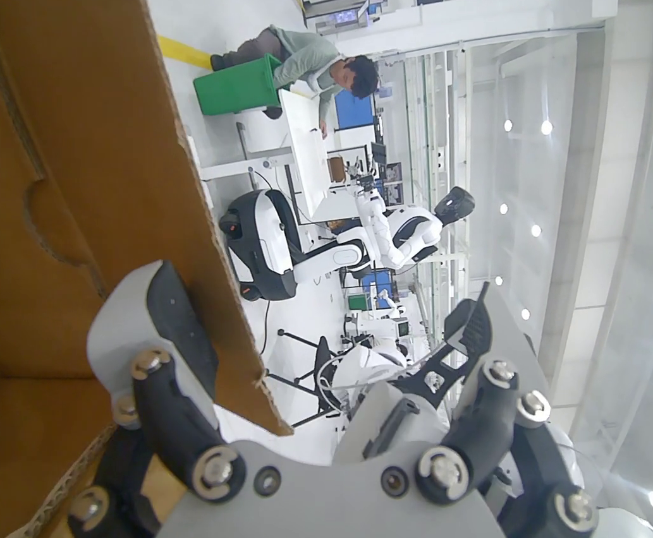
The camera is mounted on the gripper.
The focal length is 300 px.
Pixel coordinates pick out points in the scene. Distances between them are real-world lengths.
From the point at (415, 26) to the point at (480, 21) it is 1.21 m.
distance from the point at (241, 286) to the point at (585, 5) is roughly 7.36 m
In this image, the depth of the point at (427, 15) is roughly 5.48 m.
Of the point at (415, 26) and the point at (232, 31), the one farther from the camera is the point at (415, 26).
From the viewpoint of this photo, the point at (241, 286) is 1.99 m away.
